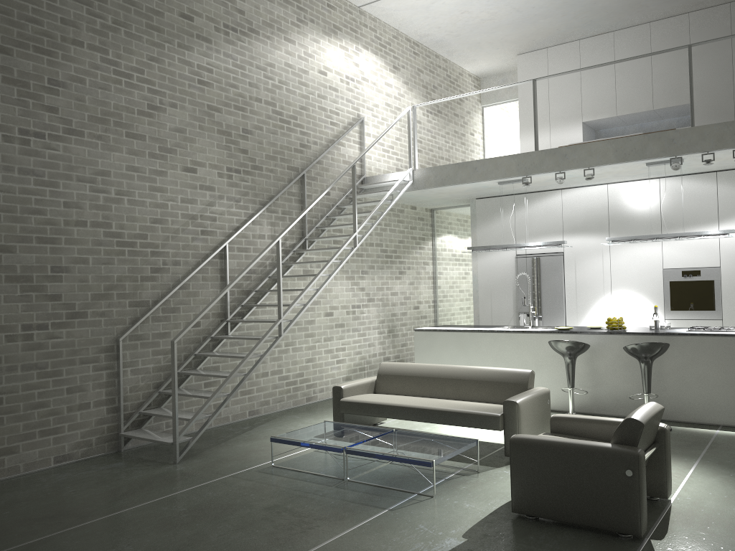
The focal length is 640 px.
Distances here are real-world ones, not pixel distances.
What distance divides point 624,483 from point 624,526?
10.3 inches

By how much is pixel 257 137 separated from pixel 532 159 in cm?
358

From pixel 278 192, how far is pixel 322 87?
1911 mm

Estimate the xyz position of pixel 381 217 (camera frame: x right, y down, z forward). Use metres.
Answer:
(0.19, -0.79, 8.68)

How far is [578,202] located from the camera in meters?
9.49

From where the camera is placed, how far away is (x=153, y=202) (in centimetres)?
680

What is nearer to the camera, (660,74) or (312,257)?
(312,257)

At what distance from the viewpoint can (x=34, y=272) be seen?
18.8 ft

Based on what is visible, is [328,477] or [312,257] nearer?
[328,477]

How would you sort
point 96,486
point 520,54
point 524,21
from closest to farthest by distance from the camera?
point 96,486 → point 524,21 → point 520,54

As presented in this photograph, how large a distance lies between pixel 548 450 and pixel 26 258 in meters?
4.67

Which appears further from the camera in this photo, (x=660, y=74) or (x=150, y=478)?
(x=660, y=74)

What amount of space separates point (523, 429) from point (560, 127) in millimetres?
7720

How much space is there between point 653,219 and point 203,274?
6.13 meters

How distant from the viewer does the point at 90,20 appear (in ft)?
20.6

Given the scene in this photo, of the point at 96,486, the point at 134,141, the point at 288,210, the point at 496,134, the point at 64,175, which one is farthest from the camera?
the point at 496,134

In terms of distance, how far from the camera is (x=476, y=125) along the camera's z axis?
13361mm

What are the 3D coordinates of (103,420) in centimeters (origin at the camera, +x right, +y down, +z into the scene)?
(-259, 142, 623)

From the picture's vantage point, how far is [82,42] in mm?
6196

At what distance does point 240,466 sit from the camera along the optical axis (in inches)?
223

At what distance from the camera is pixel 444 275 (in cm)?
1152

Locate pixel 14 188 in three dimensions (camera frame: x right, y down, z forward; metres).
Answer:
(-3.12, -0.77, 5.62)

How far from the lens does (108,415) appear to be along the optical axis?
20.6 ft
